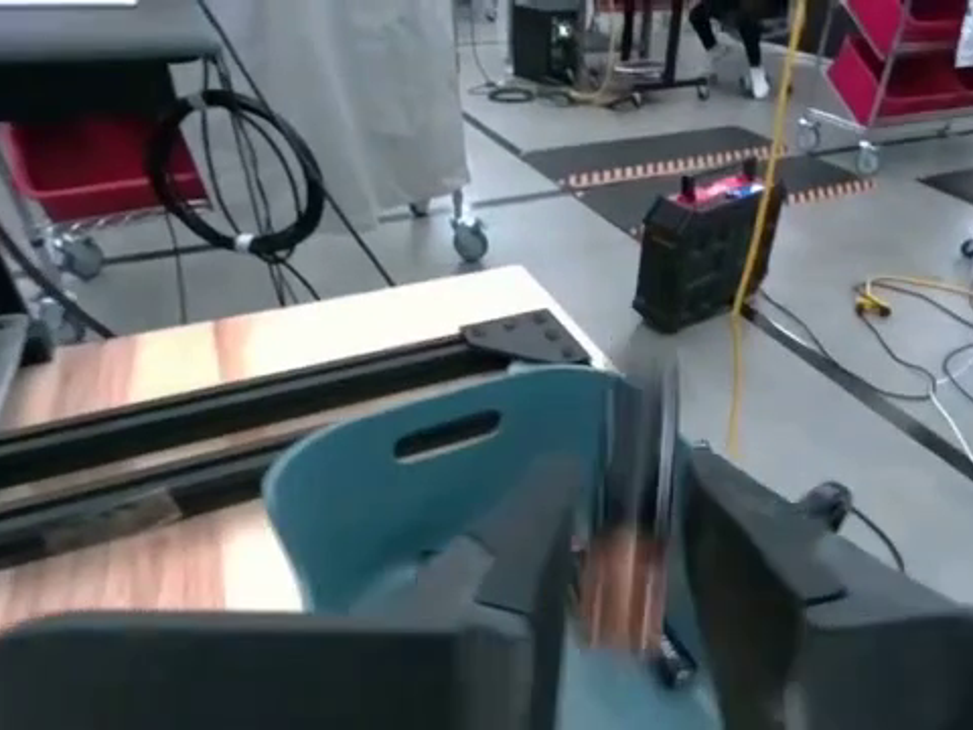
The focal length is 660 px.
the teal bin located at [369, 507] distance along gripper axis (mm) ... 127
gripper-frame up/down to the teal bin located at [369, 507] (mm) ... down by 87
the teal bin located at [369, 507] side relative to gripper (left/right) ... left
